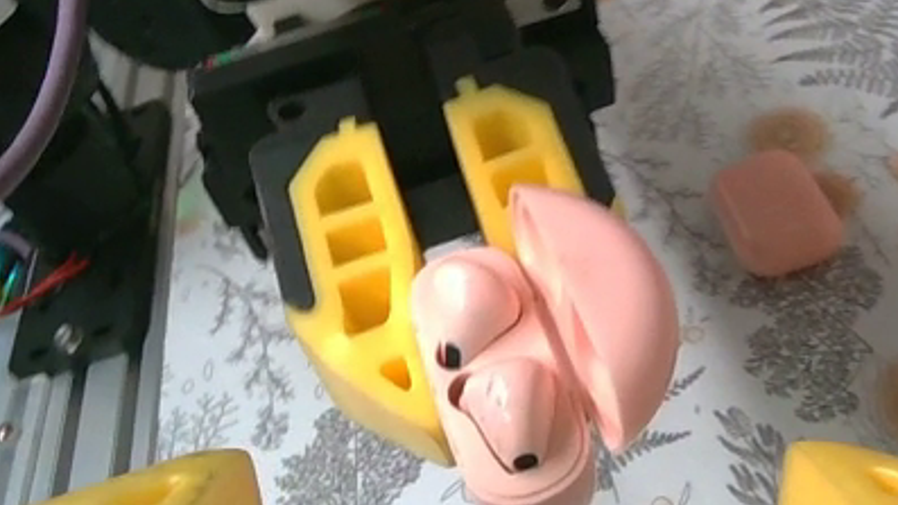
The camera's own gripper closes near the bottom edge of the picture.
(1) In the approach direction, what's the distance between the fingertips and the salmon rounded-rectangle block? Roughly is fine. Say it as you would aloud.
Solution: two hundred fifty-five millimetres
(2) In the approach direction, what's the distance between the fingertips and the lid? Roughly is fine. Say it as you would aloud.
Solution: forty millimetres
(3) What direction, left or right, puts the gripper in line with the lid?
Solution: right
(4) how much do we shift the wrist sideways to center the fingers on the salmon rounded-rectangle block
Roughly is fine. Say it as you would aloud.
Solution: right one hundred thirteen millimetres
